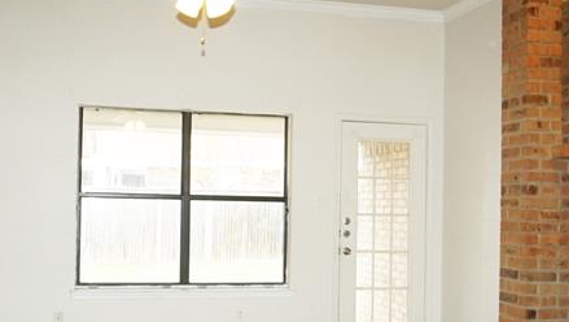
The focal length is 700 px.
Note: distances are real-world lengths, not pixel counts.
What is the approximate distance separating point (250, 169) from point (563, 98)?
8.04ft

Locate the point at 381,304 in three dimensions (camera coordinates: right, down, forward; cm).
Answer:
(82, 122, 590)

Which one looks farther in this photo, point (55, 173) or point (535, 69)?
point (55, 173)

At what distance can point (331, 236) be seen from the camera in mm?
5786

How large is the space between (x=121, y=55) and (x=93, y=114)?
512 mm

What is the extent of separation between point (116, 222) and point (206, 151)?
3.03ft

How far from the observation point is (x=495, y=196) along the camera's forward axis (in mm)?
5301

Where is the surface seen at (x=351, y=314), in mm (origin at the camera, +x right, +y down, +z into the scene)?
(563, 1293, 5806)

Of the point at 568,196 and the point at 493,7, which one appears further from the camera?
the point at 493,7

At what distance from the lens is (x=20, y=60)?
530cm

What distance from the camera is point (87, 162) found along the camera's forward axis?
17.7 feet

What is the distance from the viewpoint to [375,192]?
19.5 ft

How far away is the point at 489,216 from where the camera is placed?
5366 mm

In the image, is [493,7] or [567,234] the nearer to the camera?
[567,234]

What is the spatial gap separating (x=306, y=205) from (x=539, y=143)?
207 cm

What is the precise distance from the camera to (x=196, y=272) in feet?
18.2

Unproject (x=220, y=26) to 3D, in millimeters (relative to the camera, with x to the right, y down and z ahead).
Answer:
(-514, -1070, 5667)

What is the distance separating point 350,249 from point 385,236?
13.4 inches

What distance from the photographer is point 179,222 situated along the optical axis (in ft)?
18.2

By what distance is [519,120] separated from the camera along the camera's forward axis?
4.33 metres

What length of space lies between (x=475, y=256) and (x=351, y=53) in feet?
6.38
